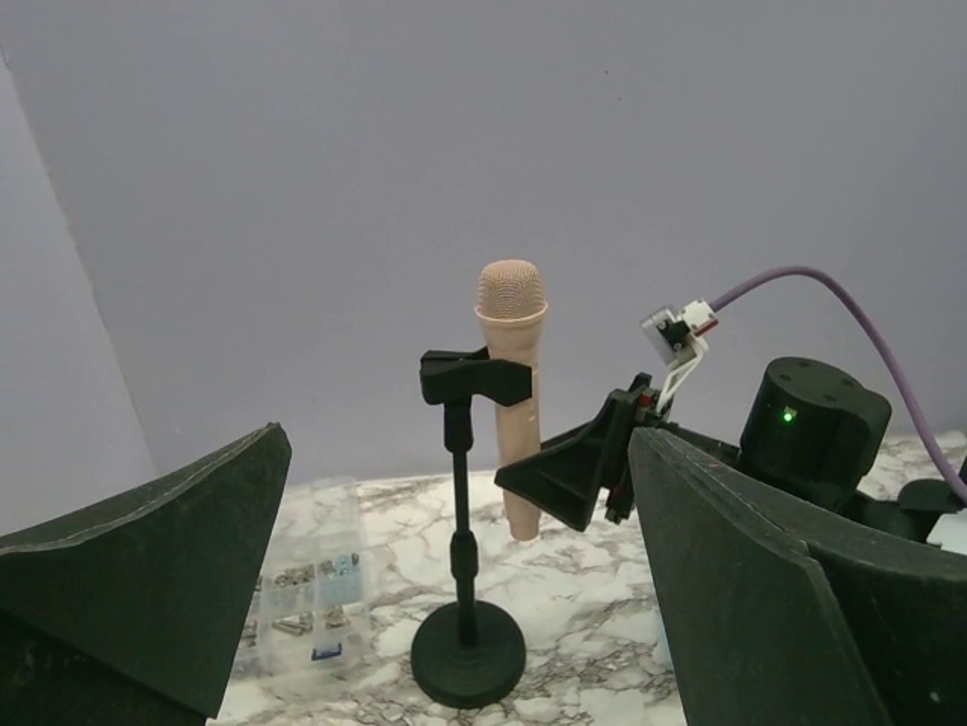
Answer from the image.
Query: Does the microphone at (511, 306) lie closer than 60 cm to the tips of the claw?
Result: Yes
